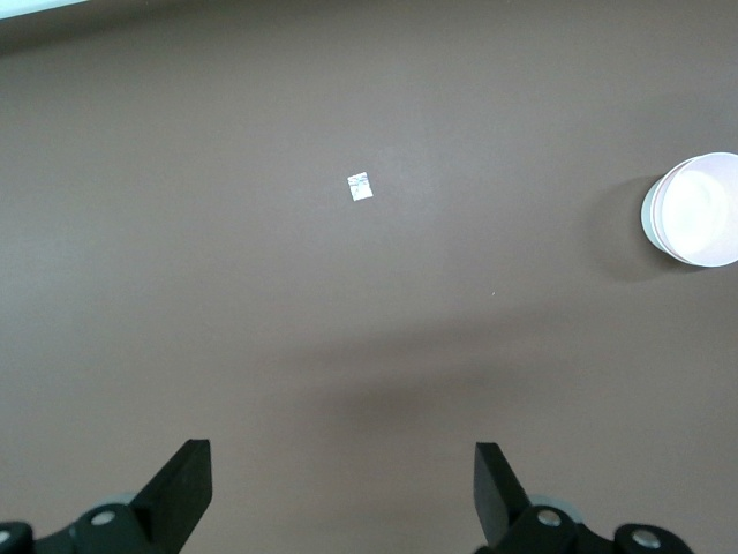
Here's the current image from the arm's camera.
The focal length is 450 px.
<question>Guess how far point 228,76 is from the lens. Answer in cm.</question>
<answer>Point 228,76 sits about 54.3cm away.</answer>
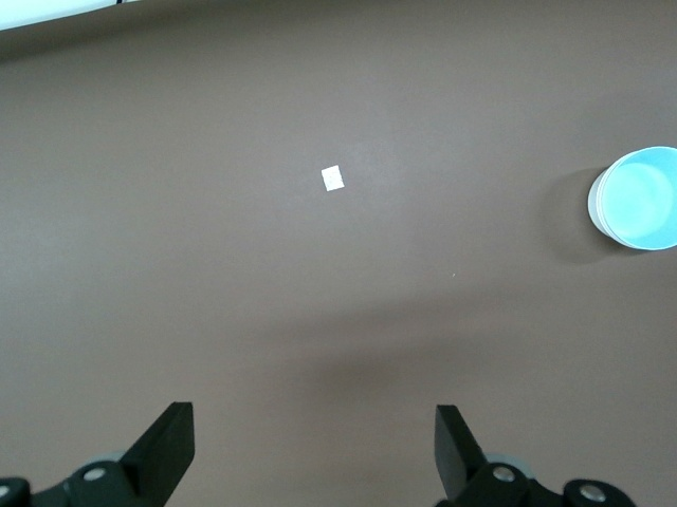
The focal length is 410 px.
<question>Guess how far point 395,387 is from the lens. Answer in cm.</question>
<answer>Point 395,387 sits about 57.5cm away.</answer>
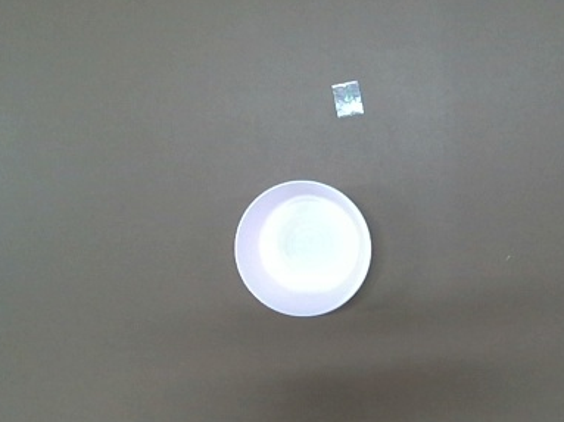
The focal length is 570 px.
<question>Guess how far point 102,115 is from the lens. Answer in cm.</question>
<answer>Point 102,115 sits about 56.9cm away.</answer>
